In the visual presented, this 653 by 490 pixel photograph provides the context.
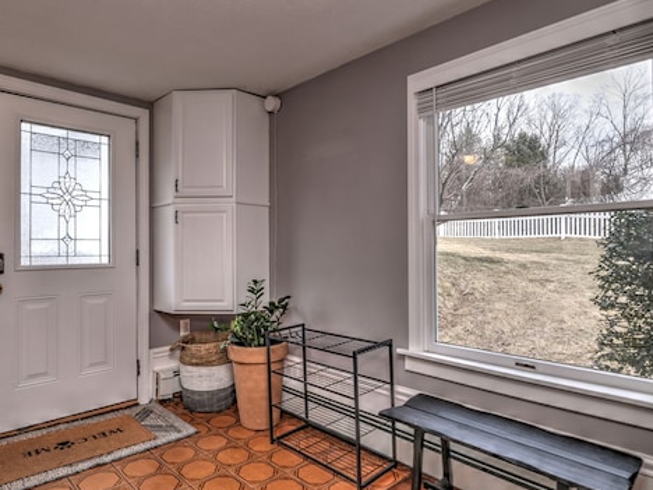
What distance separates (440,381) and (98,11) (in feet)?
7.67

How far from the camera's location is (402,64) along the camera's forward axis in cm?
226

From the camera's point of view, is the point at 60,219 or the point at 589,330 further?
the point at 60,219

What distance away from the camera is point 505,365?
192cm

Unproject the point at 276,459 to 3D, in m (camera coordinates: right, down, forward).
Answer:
(-0.26, 1.11, 2.17)

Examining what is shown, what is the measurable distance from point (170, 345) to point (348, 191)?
1.72 metres

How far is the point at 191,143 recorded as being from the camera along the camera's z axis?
9.17 ft

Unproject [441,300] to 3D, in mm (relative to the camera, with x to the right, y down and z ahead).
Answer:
(561, 277, 2156)

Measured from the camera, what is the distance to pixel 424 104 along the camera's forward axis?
7.09 ft

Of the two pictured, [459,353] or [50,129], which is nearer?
[459,353]

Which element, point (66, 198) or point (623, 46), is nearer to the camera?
point (623, 46)

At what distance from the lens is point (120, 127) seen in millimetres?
2835

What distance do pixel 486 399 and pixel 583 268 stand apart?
682 millimetres

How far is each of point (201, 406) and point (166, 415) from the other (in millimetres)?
227

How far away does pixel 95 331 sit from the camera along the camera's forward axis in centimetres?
270

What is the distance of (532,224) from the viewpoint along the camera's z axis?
189cm

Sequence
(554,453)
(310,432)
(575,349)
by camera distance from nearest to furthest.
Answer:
(554,453) → (575,349) → (310,432)

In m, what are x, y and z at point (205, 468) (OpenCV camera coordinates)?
(-0.61, 1.11, 2.06)

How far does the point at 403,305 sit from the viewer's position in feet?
7.36

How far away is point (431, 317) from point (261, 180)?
1527mm

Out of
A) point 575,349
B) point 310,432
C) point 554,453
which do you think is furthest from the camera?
point 310,432

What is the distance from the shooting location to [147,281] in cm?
293

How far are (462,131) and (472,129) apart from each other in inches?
1.8
